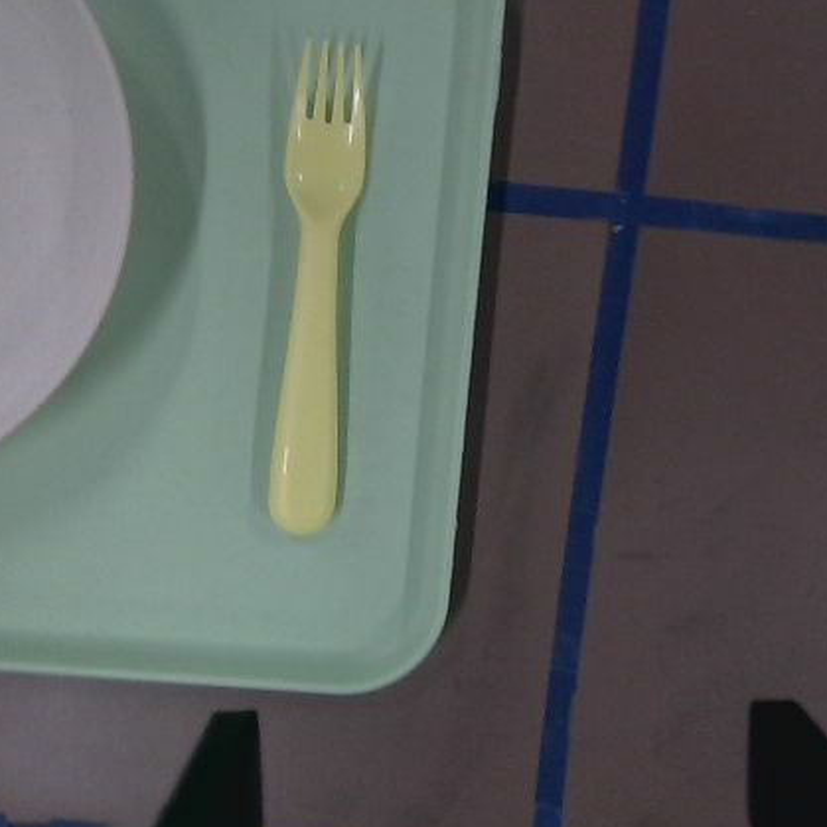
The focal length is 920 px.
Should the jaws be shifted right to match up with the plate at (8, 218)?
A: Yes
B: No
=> B: No
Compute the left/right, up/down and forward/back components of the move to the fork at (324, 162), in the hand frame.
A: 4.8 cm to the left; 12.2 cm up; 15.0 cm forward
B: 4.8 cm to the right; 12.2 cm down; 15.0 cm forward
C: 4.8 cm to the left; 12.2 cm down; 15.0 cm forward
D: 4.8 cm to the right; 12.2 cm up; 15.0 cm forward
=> A: 4.8 cm to the left; 12.2 cm up; 15.0 cm forward
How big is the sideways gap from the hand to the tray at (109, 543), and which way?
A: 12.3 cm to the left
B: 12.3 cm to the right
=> A: 12.3 cm to the left
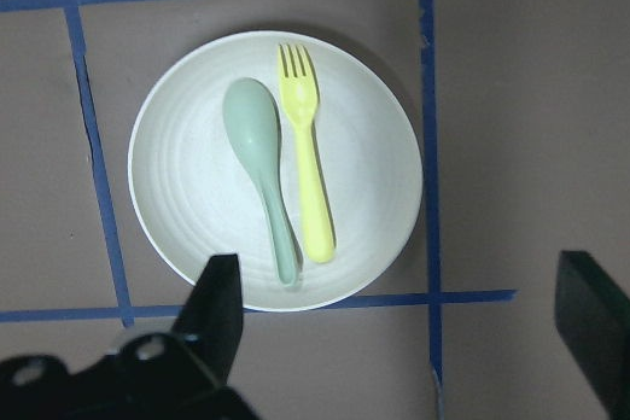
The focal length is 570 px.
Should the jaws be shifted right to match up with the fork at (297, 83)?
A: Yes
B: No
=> B: No
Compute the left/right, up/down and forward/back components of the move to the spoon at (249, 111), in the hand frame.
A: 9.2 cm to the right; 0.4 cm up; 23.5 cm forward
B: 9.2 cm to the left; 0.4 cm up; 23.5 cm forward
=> B: 9.2 cm to the left; 0.4 cm up; 23.5 cm forward
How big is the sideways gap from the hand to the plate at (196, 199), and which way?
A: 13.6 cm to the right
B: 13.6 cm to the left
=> B: 13.6 cm to the left
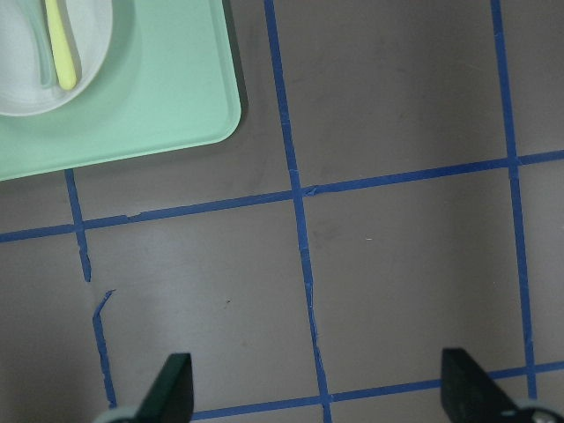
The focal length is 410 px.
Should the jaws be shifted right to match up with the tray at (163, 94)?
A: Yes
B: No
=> B: No
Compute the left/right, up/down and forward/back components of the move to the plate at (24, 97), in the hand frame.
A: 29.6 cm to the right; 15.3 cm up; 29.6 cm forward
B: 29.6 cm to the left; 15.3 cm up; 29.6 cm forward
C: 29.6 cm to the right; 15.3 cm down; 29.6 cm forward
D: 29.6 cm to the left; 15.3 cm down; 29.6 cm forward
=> B: 29.6 cm to the left; 15.3 cm up; 29.6 cm forward
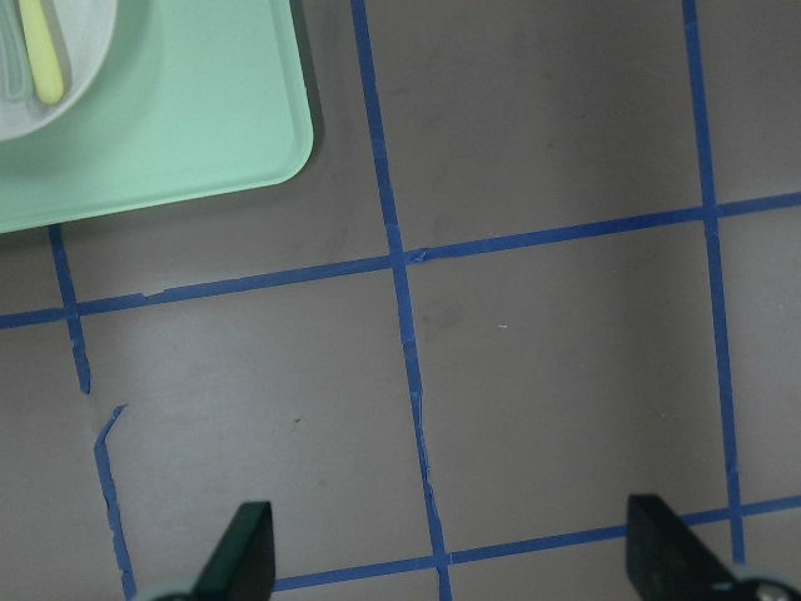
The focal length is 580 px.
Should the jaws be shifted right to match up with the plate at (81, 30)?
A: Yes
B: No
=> B: No
